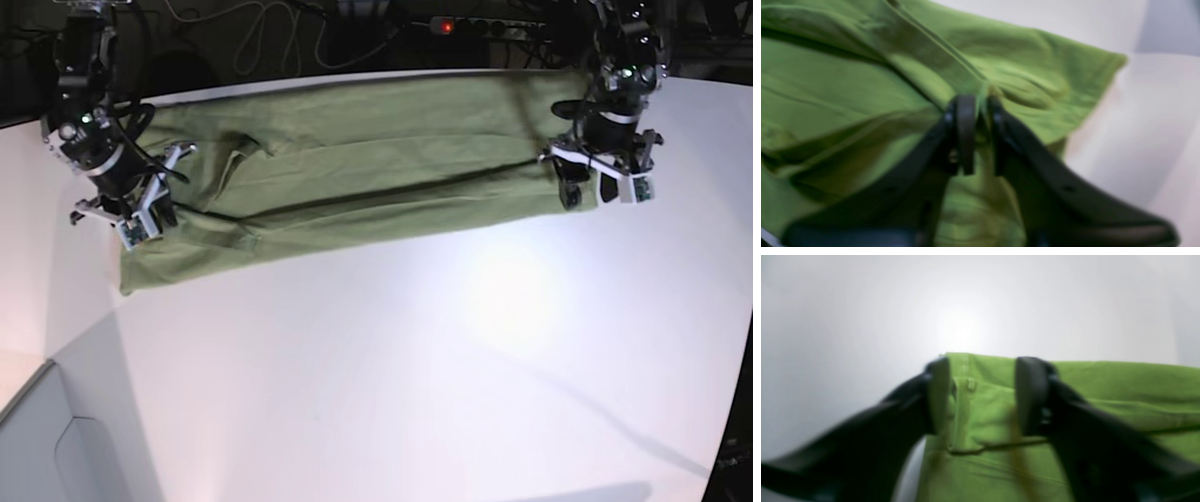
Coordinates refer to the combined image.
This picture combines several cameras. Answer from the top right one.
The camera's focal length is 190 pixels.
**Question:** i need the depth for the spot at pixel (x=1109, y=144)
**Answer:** The depth is 17.6 cm.

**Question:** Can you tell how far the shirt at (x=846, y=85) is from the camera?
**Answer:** 13.9 cm.

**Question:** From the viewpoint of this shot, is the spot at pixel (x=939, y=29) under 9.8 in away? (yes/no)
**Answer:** Yes.

